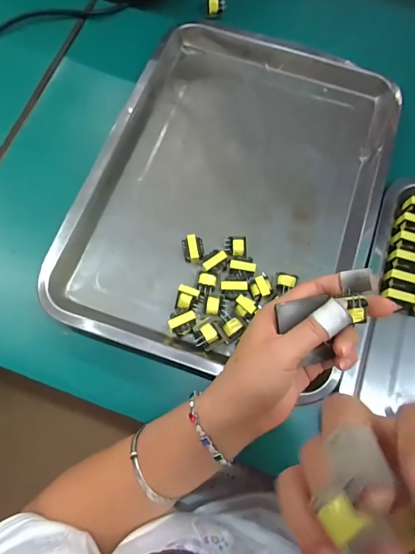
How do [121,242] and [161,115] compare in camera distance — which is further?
[161,115]

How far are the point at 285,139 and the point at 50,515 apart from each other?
43.0 centimetres

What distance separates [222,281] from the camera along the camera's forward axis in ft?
1.070

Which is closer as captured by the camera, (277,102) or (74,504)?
(74,504)

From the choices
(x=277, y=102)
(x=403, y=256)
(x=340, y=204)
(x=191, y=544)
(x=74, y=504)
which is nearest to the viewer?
(x=191, y=544)

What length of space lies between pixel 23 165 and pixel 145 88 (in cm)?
15.9

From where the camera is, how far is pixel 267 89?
42.0 cm

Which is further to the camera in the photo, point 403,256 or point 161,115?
point 161,115

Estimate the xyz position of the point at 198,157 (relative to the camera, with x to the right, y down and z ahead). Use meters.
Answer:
(-0.010, -0.133, 0.388)

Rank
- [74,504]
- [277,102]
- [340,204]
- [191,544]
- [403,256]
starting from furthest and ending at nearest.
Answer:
[277,102], [340,204], [403,256], [74,504], [191,544]

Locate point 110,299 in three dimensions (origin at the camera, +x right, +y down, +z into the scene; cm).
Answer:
(-9.5, 2.2, 34.2)

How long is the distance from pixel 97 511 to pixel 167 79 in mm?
444

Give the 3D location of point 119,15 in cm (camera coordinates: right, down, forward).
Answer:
(-11.6, -34.3, 45.9)

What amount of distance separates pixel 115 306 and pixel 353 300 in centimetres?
21.6

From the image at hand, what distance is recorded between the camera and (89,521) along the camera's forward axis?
276 millimetres

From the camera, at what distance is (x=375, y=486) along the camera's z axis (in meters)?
0.103

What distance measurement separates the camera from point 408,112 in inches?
29.55

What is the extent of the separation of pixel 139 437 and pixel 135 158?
279 millimetres

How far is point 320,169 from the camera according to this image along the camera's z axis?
1.289 ft

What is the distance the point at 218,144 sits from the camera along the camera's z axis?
1.297 feet

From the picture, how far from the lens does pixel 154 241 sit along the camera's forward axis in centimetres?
35.9

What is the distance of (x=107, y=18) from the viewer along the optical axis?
45.4 cm

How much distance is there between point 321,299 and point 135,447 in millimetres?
186
